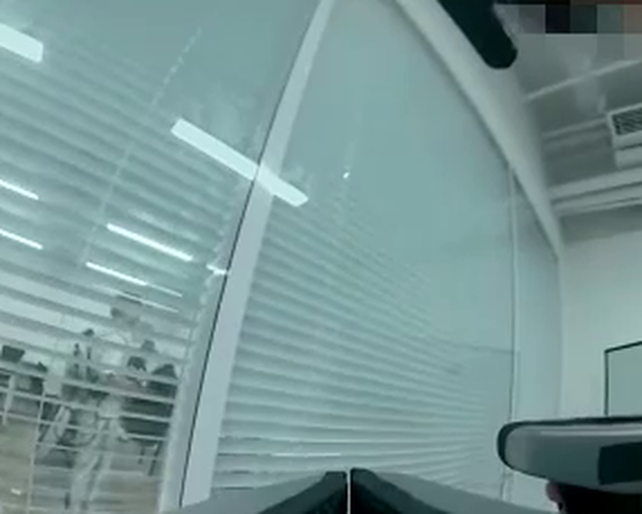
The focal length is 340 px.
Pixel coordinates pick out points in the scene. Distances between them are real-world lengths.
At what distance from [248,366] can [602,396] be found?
2.418m

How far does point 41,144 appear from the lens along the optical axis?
0.301 metres

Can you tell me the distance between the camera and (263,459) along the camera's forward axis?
1.332 ft

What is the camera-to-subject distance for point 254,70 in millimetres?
522

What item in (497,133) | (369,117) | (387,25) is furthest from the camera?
(497,133)

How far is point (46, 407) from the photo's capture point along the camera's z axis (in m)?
0.257

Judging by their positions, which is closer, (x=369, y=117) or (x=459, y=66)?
(x=369, y=117)

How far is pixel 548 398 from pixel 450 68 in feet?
5.525

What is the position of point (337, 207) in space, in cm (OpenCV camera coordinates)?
(3.0, -8.9, 60.6)

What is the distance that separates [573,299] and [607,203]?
731 millimetres

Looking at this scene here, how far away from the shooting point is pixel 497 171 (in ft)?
4.366

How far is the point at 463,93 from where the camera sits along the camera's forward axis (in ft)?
3.932

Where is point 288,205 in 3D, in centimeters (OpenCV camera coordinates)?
(-5.1, -8.1, 52.9)

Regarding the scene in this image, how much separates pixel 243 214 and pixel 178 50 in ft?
0.842

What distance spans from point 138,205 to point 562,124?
9.649ft

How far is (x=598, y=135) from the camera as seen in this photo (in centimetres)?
205.2

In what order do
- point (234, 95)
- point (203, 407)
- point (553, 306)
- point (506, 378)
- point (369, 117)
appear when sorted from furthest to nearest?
point (553, 306)
point (506, 378)
point (369, 117)
point (234, 95)
point (203, 407)

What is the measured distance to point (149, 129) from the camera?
39.1 cm

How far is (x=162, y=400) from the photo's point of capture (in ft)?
1.111

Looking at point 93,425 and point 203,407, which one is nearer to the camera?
point 93,425

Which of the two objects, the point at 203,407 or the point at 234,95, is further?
the point at 234,95

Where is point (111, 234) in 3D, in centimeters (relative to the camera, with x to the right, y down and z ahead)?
(-23.0, -3.0, 34.1)

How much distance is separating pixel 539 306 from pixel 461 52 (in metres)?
1.249
